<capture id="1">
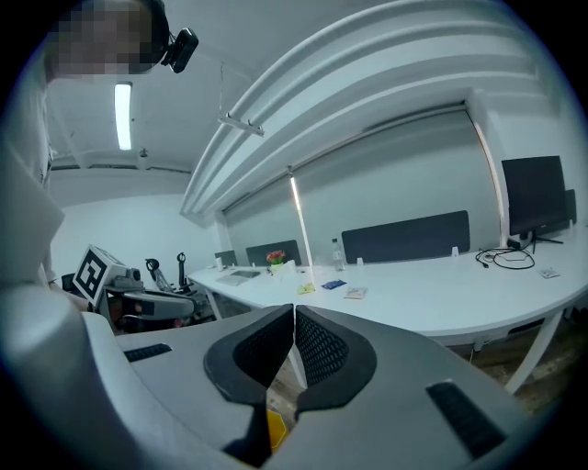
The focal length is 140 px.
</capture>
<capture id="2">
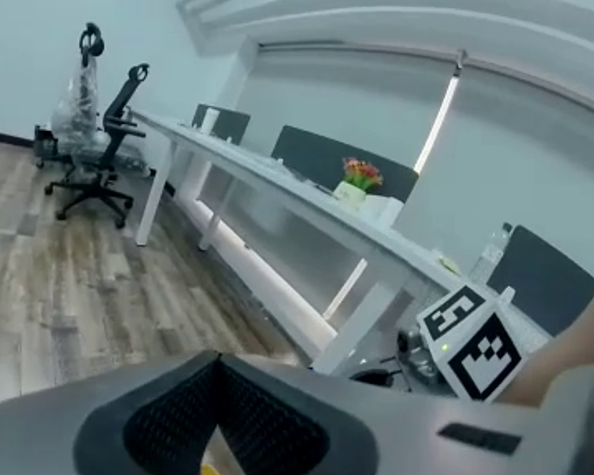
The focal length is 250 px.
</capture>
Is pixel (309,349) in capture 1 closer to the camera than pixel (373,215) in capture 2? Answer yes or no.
yes
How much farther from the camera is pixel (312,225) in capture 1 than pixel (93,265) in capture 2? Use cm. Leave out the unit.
49.4
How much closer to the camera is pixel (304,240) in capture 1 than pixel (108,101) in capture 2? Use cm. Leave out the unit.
39.6
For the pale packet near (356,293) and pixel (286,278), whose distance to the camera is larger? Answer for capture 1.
pixel (286,278)
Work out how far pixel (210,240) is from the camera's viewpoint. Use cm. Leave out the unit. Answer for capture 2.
173.0
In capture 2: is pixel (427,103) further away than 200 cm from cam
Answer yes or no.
no
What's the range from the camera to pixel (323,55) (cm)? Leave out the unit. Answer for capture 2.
170.8
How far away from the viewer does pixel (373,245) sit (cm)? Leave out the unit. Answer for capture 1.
82.0
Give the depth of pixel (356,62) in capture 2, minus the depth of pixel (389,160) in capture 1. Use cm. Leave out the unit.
66.9
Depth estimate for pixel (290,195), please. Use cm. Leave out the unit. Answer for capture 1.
154.0
